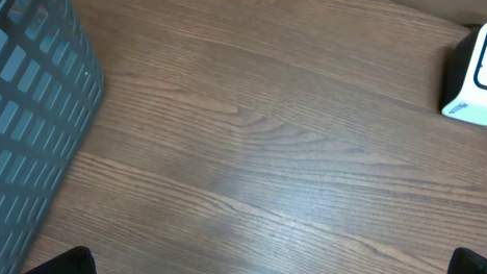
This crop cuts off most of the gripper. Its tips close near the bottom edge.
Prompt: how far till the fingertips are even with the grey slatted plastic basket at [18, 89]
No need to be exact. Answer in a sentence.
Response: The gripper's remaining advance to be level with the grey slatted plastic basket is 18 cm.

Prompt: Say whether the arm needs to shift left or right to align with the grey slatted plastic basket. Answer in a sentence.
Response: Relative to the end effector, the grey slatted plastic basket falls on the left.

